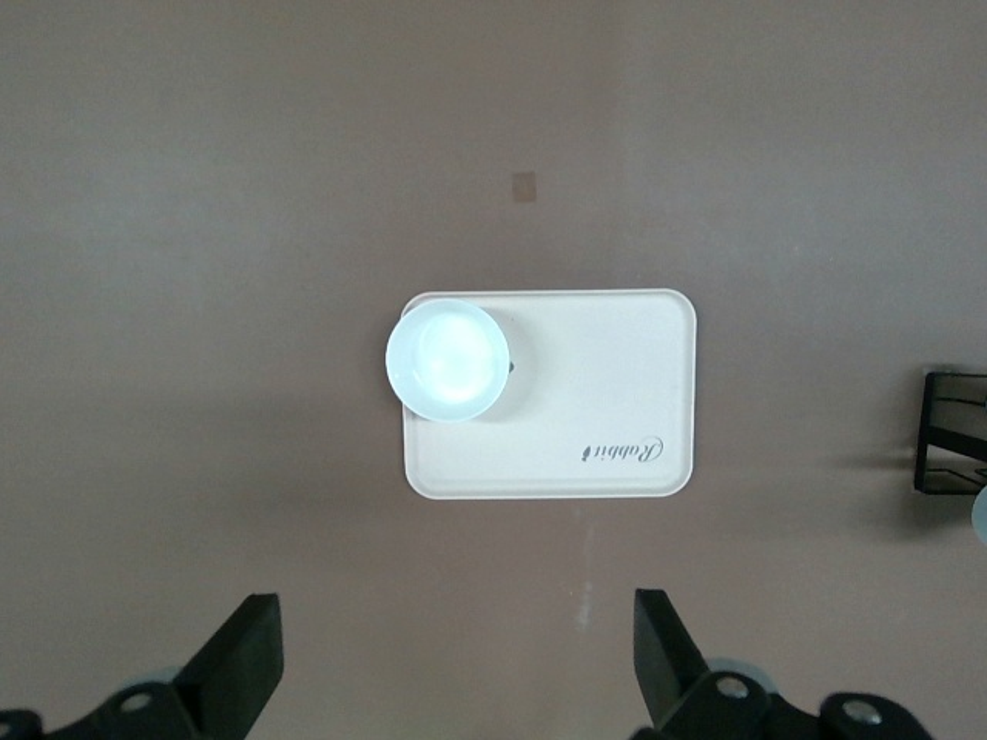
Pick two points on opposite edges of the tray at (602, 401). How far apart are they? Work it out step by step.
Physical span: about 21.9 cm
Edge pixels: (549, 292), (549, 497)
Span in pixels = 497 - 292 = 205 px
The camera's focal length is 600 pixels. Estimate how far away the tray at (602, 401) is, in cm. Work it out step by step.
Depth = focal length * physical span / span in pixels = 600 * 21.9 / 205 = 64.1 cm
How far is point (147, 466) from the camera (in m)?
0.65
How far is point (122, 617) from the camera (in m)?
0.67
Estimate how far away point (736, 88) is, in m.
0.59
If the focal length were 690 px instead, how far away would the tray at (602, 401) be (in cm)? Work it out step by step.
Depth = focal length * physical span / span in pixels = 690 * 21.9 / 205 = 73.7 cm
